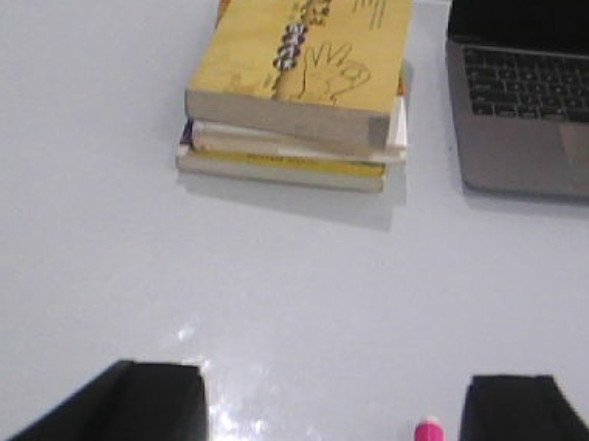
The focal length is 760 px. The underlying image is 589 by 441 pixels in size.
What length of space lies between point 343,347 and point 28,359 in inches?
7.20

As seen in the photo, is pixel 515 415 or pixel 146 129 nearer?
pixel 515 415

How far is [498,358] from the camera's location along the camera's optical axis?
1.515ft

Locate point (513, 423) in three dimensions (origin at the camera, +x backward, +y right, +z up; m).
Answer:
(-0.097, 0.029, -0.027)

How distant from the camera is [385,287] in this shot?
0.501 m

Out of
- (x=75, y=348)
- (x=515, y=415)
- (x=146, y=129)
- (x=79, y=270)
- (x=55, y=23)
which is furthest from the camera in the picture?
(x=55, y=23)

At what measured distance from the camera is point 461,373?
0.452 m

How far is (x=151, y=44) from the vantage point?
698mm

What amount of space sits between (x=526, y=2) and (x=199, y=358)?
1.497 feet

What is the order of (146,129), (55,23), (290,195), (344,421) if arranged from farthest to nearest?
1. (55,23)
2. (146,129)
3. (290,195)
4. (344,421)

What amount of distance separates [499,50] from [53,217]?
1.398 ft

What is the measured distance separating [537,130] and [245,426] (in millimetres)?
355

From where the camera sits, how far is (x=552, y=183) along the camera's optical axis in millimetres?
572

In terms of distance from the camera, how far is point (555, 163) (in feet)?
1.933

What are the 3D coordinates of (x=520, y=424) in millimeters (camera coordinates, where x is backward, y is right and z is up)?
(-97, 29, -27)

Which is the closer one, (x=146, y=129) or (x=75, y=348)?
(x=75, y=348)

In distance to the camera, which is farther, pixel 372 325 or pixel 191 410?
pixel 372 325

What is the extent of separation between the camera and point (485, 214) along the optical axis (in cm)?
55.6

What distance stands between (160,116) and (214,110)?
90 mm

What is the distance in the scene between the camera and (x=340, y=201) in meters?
0.560

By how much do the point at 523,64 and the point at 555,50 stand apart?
0.044 meters

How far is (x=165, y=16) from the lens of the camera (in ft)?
2.406

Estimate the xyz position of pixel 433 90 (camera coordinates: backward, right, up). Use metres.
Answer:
(-0.671, 0.123, 0.115)
